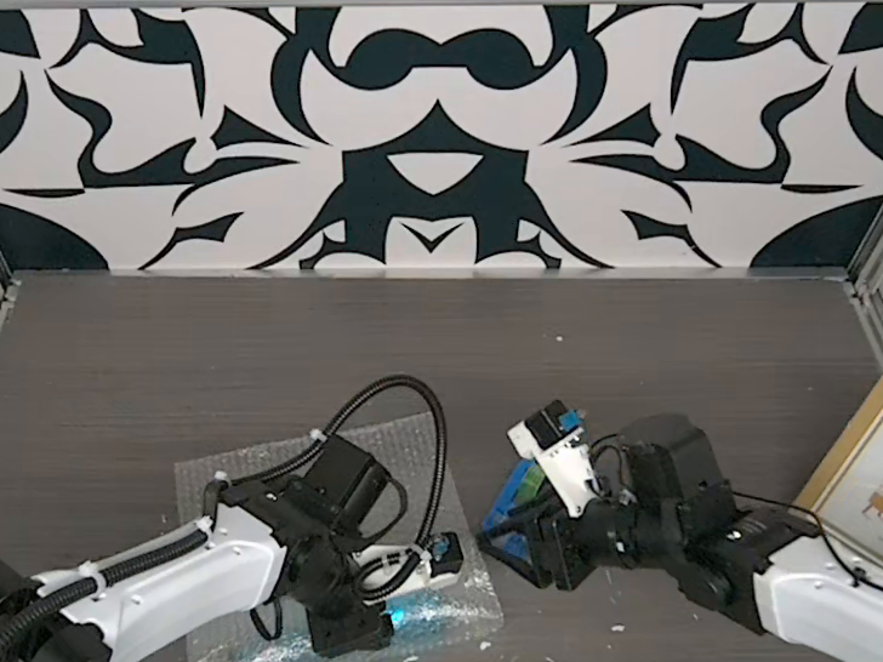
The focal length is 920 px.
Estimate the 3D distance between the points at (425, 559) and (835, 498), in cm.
47.7
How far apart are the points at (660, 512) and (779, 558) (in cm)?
9.2
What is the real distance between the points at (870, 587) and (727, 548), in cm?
10.2
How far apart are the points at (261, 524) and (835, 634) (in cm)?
37.5
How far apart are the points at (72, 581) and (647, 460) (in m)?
0.41
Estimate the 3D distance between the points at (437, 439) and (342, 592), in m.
0.15
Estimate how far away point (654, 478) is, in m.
0.69
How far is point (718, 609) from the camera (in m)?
0.64
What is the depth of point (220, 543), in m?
0.59
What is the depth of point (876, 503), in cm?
94.1
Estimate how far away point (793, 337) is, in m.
1.20
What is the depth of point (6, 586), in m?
0.49
